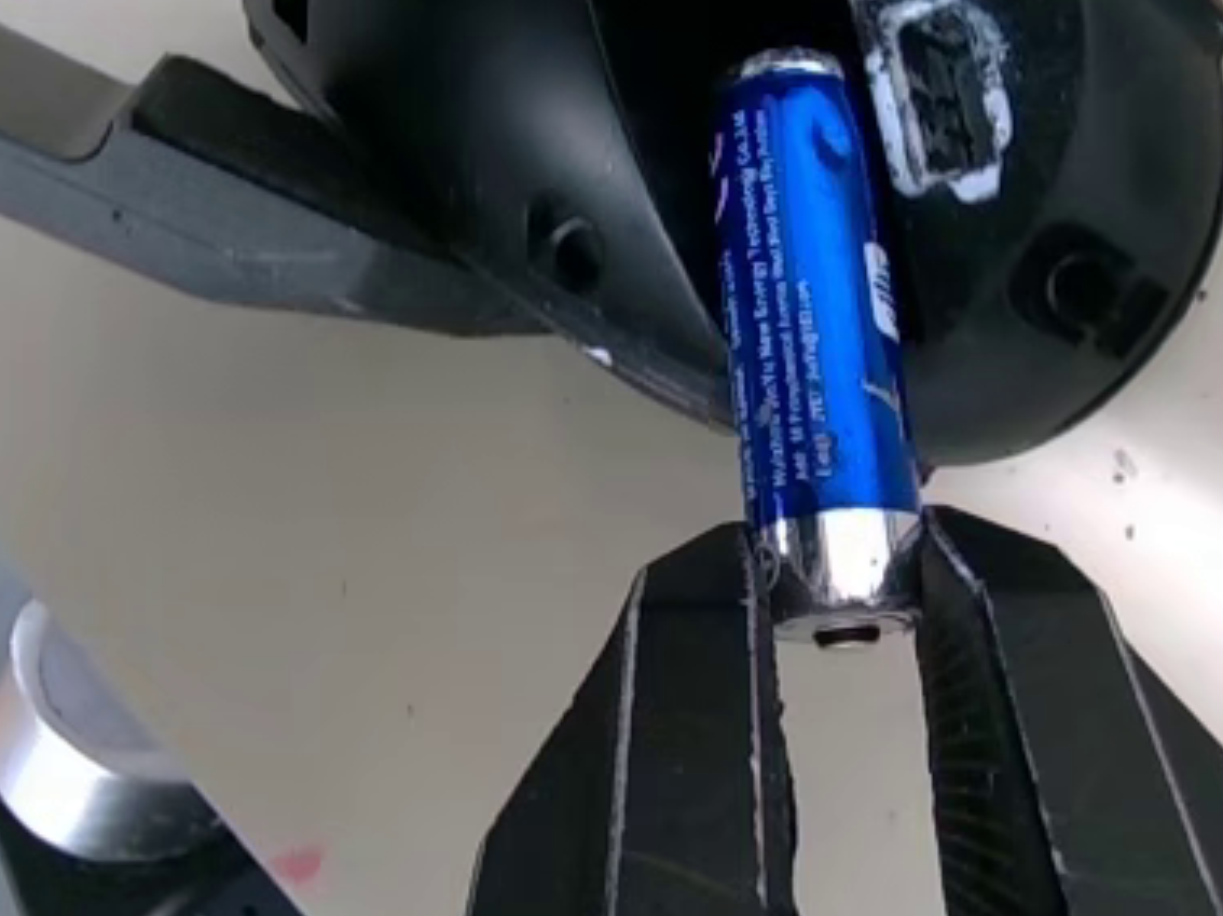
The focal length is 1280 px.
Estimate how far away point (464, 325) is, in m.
0.125
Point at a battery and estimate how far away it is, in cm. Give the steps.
Pixel: (810, 312)
Endpoints: (783, 54), (848, 633)
Size in the image = √((848 - 783)² + (633 - 54)²) = 583 px
Physical size ≈ 4.7 cm
Depth = focal length · physical size / size in the image = 1280 · 4.7 / 583 = 10.3 cm
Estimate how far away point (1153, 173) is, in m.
0.102
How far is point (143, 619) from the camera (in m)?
0.175
